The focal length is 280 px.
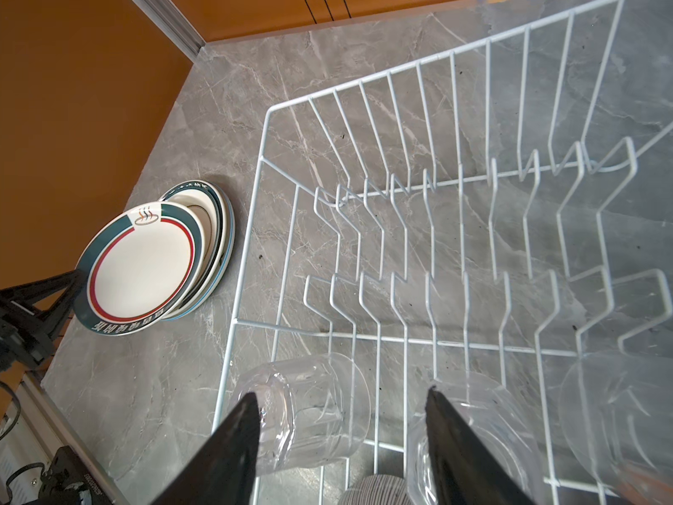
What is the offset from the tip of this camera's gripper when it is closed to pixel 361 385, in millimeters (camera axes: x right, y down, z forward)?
(25, 77, 191)

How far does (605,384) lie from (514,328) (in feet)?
0.218

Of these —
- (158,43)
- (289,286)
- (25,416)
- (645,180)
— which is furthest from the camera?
(158,43)

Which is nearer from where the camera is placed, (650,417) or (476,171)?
(650,417)

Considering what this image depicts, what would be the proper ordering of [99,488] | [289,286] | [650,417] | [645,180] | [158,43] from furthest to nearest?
[158,43] → [99,488] → [289,286] → [645,180] → [650,417]

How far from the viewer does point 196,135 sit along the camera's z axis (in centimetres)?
53.8

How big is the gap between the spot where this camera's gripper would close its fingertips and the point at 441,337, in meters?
0.202

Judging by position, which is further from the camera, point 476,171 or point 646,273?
point 476,171

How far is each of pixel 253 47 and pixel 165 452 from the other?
2.088 ft

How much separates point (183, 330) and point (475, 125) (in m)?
0.457

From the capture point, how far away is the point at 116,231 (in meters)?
0.443

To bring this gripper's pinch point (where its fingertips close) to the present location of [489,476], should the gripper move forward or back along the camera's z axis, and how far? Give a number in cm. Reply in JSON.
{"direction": "back", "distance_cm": 3.5}

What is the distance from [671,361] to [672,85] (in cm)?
22.6

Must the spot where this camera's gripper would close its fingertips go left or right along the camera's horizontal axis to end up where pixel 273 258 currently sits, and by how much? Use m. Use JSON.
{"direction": "left", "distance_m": 0.085}

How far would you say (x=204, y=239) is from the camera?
402mm

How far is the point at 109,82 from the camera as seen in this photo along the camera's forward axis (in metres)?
0.564

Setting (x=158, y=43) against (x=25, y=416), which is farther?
(x=158, y=43)

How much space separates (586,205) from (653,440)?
170mm

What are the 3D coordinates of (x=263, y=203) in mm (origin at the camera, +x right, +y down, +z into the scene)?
(-106, -68, 416)

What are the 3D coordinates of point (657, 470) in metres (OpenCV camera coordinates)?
(0.218, 0.138, 0.191)

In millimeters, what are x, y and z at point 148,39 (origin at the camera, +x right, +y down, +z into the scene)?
(-401, -427, 602)

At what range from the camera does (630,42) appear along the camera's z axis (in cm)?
26.7

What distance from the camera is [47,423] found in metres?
0.489

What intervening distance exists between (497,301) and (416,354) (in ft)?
0.287

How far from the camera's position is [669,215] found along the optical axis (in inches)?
8.74

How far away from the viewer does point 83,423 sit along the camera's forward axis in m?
0.453

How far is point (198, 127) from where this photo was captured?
1.779 feet
